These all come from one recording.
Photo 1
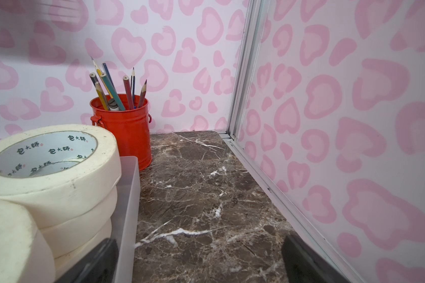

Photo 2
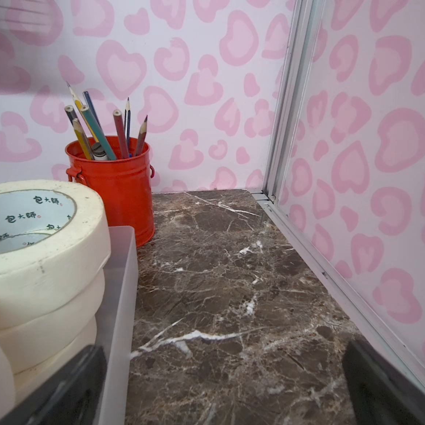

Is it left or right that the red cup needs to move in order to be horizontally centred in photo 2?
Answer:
right
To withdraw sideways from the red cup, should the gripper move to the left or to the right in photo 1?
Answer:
right
